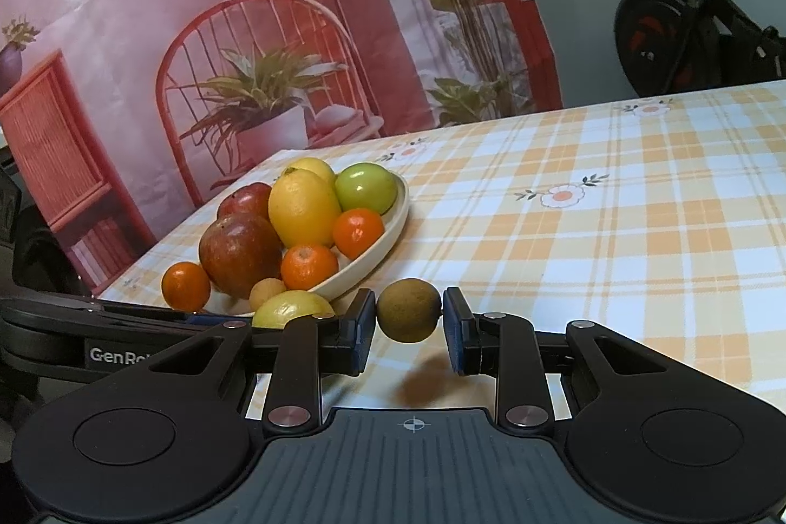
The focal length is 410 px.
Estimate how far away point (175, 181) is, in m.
0.690
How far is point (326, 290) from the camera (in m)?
0.232
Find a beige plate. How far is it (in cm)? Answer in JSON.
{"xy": [353, 273], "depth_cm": 24.1}
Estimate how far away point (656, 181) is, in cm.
23.4
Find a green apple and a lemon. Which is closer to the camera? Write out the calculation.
Green apple: at (366, 184), depth ≈ 31.1 cm
Lemon: at (302, 202), depth ≈ 28.1 cm
Comparison: 28.1 < 31.1
Closer: lemon
